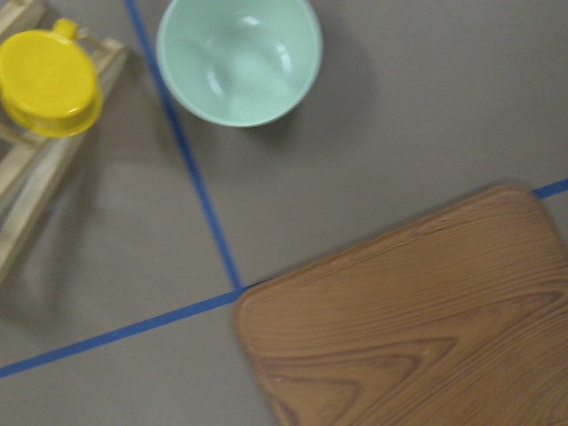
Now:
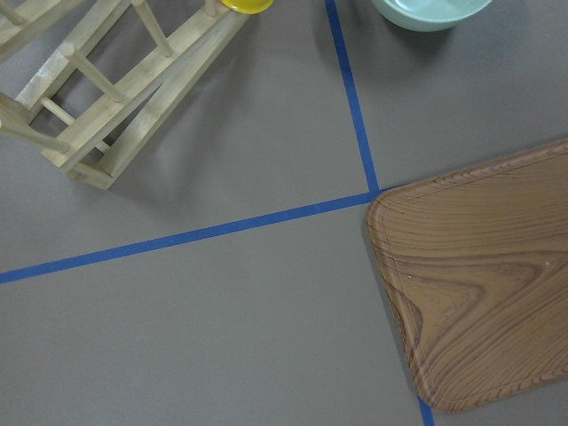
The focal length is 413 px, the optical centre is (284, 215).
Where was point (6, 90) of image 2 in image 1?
out of view
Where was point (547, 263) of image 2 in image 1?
[426, 351]
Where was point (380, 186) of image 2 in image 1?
[244, 284]
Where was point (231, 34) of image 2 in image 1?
[72, 147]
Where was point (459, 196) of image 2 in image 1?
[322, 290]
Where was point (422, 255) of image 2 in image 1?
[290, 355]
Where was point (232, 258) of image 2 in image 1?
[107, 371]
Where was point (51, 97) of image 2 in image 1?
out of view
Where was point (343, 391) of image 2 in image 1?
out of view
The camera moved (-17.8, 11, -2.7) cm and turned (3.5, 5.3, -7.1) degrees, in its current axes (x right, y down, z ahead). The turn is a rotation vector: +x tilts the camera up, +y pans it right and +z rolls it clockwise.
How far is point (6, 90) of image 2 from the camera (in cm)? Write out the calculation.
Match in image 1: out of view, so can't triangulate
Estimated depth: about 41.3 cm
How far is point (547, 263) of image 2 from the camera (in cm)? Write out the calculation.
Match in image 1: (426, 351)
Lens distortion: small
Corrected for the turn = (426, 351) rotated by (-3.5, -5.3, 7.1) degrees = (368, 390)
Disparity in x = 368 - 547 = -179 px
Pixels from centre = 368 - 284 = 84 px
Depth = (focal length * move right - pixels from centre * move ahead) / disparity = (413 * (-17.8) - 84 * (-2.7)) / (-179) = (-7351.4 - (-226.8)) / (-179) = -7124.6 / (-179) = 39.8 cm
